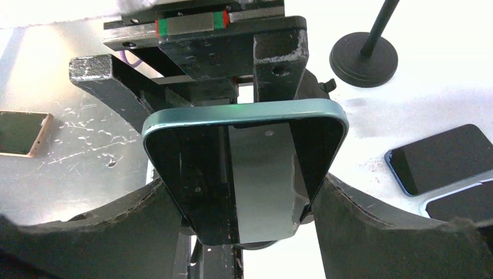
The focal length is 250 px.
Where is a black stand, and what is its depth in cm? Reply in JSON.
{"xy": [363, 66], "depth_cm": 41.6}
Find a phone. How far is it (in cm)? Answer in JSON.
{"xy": [24, 126], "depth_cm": 41.4}
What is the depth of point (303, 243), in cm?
33.0
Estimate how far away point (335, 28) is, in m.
0.472
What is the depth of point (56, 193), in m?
0.378
